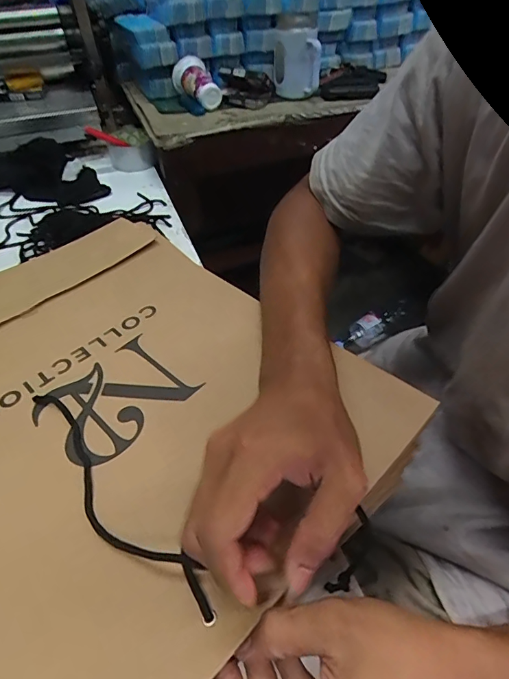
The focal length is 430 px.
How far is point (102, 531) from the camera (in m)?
0.303
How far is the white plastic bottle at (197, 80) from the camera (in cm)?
79.8
